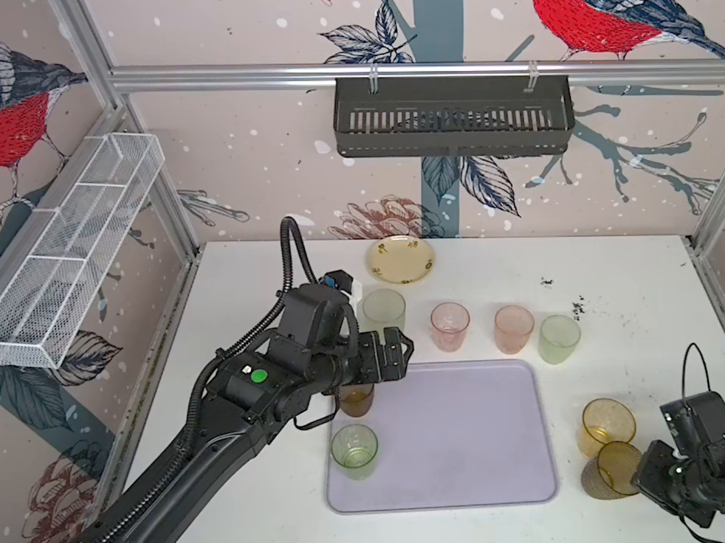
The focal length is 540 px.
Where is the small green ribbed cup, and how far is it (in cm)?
(354, 445), 90.7 cm
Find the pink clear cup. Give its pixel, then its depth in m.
(450, 319), 1.047 m
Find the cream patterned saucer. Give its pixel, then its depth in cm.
(396, 260), 119.3 cm
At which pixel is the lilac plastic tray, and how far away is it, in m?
(475, 434), 0.937 m
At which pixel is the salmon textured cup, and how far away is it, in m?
(514, 323), 0.998 m
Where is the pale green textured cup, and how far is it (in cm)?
(560, 333), 99.7 cm
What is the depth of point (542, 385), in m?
0.994
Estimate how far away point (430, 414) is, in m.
0.953
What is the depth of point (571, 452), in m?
0.909
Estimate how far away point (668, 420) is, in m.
0.617
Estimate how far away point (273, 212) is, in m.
1.215
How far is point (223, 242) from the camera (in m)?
1.250
